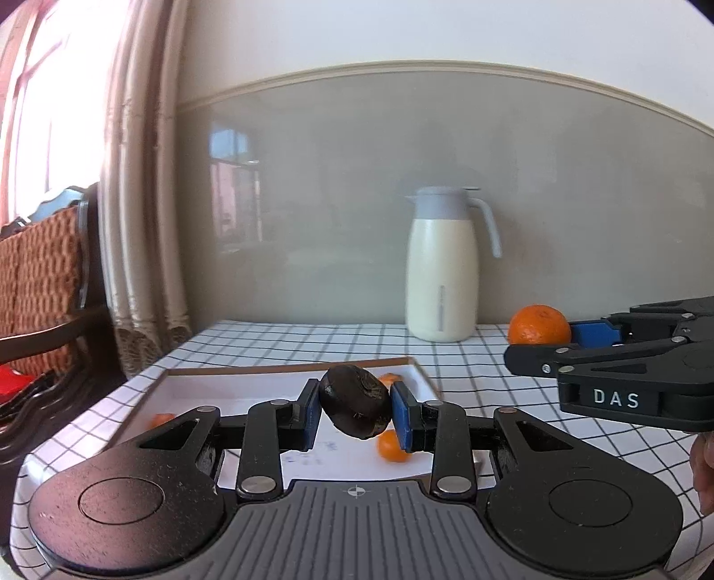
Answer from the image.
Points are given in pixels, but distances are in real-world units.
A straight line from the point at (446, 451) to the point at (421, 217) would be 523 millimeters long.
The point at (131, 327) and the point at (194, 325) are 176 millimeters apart.
The z-distance from the camera to the point at (194, 325) is 776 millimeters.
The estimated depth of the point at (131, 327) from the camera is 631 millimeters.
In the comparison between the point at (446, 451) and the point at (421, 217), the closer to the camera is the point at (446, 451).
The scene depth at the point at (276, 144) is 645 millimeters.
The point at (258, 317) lies at roughly 746 millimeters from the camera.
The point at (93, 329) sits 622 millimeters from the camera.
